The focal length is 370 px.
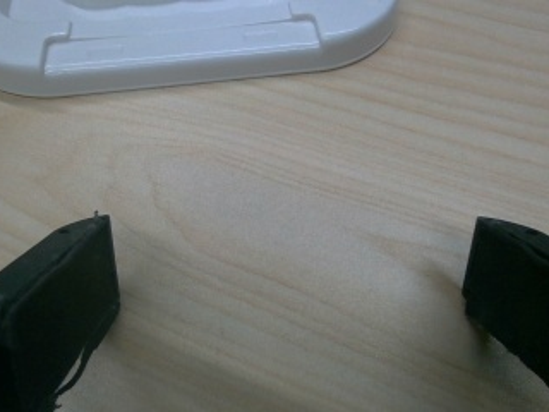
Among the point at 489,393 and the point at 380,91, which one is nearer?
the point at 489,393

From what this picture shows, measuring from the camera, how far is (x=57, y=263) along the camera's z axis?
6.2 centimetres

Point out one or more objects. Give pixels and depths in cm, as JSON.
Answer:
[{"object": "white lid", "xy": [168, 43], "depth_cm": 12.6}]

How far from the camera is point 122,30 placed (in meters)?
0.131

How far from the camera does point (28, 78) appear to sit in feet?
0.389

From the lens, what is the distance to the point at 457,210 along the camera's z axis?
111 millimetres

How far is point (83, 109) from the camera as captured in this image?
124 millimetres

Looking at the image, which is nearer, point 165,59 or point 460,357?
point 460,357

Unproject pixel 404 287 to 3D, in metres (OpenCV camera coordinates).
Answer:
(0.034, 0.022, 0.100)

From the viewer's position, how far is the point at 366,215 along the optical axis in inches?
4.31

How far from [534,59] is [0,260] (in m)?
0.191

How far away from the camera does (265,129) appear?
0.123 metres

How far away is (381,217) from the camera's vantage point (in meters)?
0.109

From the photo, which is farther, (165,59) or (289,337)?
(165,59)

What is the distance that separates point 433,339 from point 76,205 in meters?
0.104

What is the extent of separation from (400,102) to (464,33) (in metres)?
0.047

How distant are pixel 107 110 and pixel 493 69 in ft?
0.455

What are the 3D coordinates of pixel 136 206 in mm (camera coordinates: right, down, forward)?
(-41, 0, 108)
